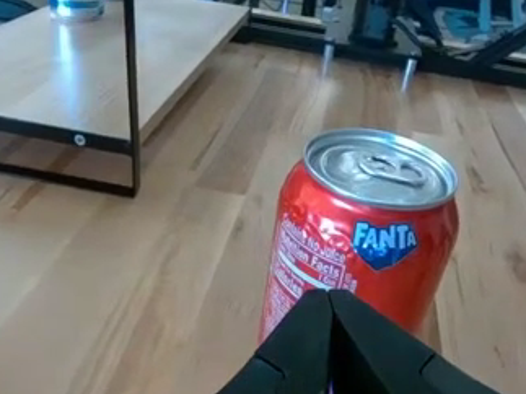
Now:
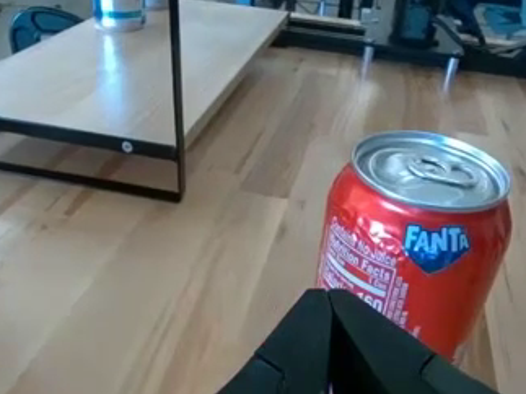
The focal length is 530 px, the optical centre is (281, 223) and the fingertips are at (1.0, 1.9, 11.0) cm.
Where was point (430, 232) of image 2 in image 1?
[379, 229]
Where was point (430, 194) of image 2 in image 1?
[380, 192]
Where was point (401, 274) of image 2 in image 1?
[350, 271]
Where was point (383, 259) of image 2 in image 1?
[332, 256]
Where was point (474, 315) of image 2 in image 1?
[423, 311]
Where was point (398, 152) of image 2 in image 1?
[349, 149]
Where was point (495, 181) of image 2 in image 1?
[443, 180]
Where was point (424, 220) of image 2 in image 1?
[373, 217]
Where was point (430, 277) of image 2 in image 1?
[378, 274]
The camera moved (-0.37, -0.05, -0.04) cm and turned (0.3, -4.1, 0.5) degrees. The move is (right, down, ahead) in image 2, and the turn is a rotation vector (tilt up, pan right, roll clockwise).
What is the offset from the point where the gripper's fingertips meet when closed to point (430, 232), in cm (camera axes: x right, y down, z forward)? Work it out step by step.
Match in image 1: (379, 229)
Lens distortion: small
Without the rotation = (379, 229) rotated by (-0.3, 4.1, -0.5) degrees = (419, 231)
Parallax in x = 419 - 430 = -11 px
Pixels from centre = 419 - 281 = 138 px
Depth = (focal length * move right - pixels from centre * move ahead) / parallax = (530 * (-0.37) - 138 * (-0.04)) / (-11) = (-196.1 - (-5.52)) / (-11) = -190.58 / (-11) = 17.3 cm
Right of the camera = (x - centre x) * depth / focal length = (430 - 281) * 17.3 / 530 = 4.9 cm
Down from the camera = (y - centre y) * depth / focal length = (232 - 223) * 17.3 / 530 = 0.3 cm
From the fingertips = (right, down, depth) - fingertips = (4.9, 0.3, 17.3) - (1.0, 1.9, 11.0) = (3.9, -1.6, 6.3) cm
Would the fingertips close on that exact spot? no
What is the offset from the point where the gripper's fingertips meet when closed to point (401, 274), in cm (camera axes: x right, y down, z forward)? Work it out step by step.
Match in image 1: (350, 271)
Lens distortion: small
Without the rotation = (350, 271) rotated by (-0.3, 4.1, -0.5) degrees = (389, 274)
Parallax in x = 389 - 401 = -12 px
Pixels from centre = 389 - 281 = 108 px
Depth = (focal length * move right - pixels from centre * move ahead) / parallax = (530 * (-0.37) - 108 * (-0.04)) / (-12) = (-196.1 - (-4.32)) / (-12) = -191.78 / (-12) = 16.0 cm
Right of the camera = (x - centre x) * depth / focal length = (401 - 281) * 16.0 / 530 = 3.6 cm
Down from the camera = (y - centre y) * depth / focal length = (274 - 223) * 16.0 / 530 = 1.5 cm
From the fingertips = (right, down, depth) - fingertips = (3.6, 1.5, 16.0) - (1.0, 1.9, 11.0) = (2.6, -0.4, 5.0) cm
Would the fingertips close on that exact spot? no
